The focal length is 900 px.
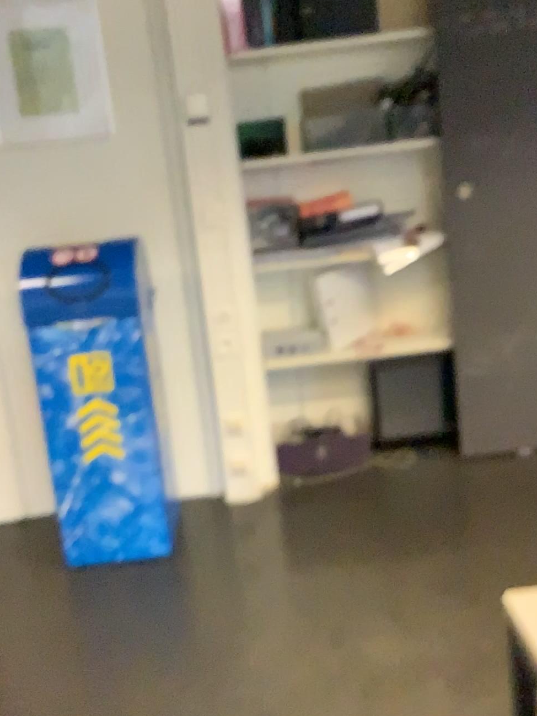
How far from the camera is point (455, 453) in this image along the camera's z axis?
146 inches

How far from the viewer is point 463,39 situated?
3.20 metres

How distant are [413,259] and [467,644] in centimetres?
163

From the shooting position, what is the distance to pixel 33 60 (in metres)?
3.10

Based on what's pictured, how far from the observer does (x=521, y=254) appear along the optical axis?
134 inches

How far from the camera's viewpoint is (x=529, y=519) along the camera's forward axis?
3094mm

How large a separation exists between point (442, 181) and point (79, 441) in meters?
1.62

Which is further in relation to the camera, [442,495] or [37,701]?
[442,495]

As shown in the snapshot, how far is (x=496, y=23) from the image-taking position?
3189mm

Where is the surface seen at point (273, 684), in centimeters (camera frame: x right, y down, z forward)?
(1, 84, 237)

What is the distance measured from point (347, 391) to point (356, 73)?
4.23 feet

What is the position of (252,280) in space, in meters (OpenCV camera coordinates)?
(-0.06, -0.31, 3.56)

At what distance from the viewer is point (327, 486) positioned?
353 cm

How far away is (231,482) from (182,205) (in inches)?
42.6

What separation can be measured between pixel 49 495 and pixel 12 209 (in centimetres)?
110

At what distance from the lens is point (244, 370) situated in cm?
338

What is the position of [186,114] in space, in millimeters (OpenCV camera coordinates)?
(-286, -849, 3095)

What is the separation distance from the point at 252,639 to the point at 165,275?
1359mm

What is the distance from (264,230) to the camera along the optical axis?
136 inches
